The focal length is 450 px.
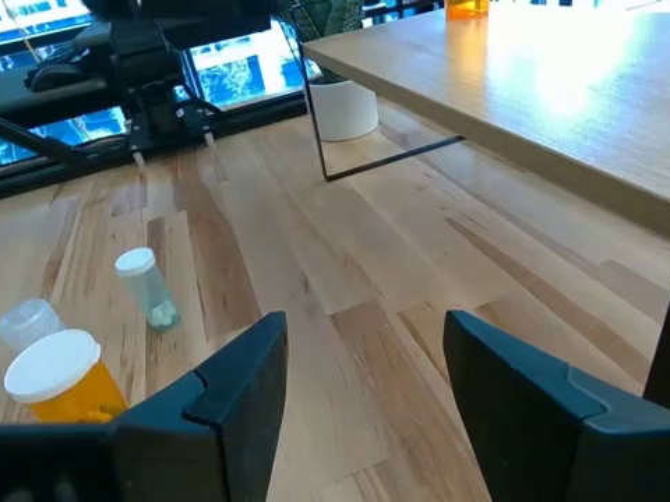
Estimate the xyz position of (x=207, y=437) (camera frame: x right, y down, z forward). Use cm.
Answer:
(-1.6, 2.3, 5.4)

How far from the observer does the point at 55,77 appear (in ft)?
3.125

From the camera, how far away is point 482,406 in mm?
86

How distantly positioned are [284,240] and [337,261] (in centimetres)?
6.7

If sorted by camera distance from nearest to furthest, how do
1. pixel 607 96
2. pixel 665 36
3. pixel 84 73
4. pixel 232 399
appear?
pixel 232 399
pixel 607 96
pixel 665 36
pixel 84 73

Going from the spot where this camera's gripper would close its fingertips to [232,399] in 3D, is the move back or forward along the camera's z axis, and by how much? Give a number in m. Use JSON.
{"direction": "back", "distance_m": 0.045}

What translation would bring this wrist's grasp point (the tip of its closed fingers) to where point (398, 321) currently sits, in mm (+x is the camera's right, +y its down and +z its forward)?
(35, 29, 202)

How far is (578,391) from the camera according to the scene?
67 millimetres

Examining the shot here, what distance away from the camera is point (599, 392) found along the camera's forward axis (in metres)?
0.066

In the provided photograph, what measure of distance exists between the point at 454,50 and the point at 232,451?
0.996 ft

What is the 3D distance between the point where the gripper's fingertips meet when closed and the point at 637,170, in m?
0.104

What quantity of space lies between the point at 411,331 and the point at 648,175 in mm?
185

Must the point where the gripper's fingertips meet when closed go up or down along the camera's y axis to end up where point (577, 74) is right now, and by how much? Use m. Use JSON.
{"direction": "up", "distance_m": 0.107}

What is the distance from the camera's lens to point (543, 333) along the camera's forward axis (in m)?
0.283

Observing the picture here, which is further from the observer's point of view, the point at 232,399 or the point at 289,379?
the point at 289,379

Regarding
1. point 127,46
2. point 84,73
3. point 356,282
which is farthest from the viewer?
point 84,73

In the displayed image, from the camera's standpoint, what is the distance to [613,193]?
0.475ft

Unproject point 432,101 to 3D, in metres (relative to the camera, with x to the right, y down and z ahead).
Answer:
(0.050, -0.077, 0.232)

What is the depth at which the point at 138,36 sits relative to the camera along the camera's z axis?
60.0 centimetres

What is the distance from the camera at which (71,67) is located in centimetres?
95.9

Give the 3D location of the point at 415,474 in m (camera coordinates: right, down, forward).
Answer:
(0.040, 0.112, 0.224)

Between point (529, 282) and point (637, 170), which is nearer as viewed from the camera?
point (637, 170)

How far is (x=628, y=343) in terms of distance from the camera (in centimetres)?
26.8

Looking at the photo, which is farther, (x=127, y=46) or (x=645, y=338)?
(x=127, y=46)

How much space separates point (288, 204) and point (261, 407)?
41.0 cm

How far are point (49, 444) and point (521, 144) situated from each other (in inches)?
7.14

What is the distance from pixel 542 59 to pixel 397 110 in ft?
1.340
